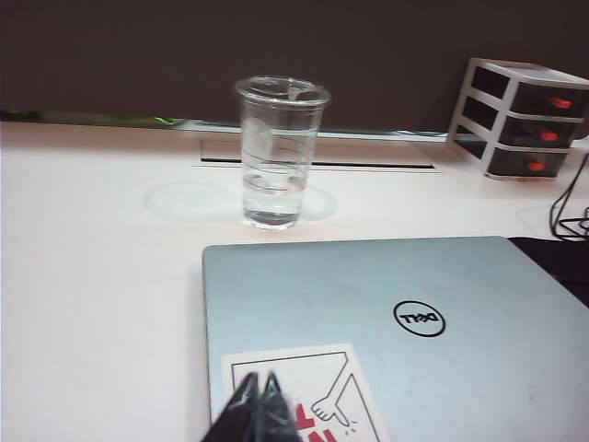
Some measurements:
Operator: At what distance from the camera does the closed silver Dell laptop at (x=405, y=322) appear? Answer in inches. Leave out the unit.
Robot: 12.6
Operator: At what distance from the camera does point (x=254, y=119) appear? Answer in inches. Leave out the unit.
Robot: 15.3
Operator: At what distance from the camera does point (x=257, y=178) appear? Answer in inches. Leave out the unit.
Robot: 16.7
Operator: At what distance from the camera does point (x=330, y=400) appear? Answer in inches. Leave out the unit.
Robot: 9.9
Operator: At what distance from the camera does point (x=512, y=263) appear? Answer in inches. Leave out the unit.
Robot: 16.2
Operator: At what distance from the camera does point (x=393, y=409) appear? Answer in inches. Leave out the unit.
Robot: 9.9
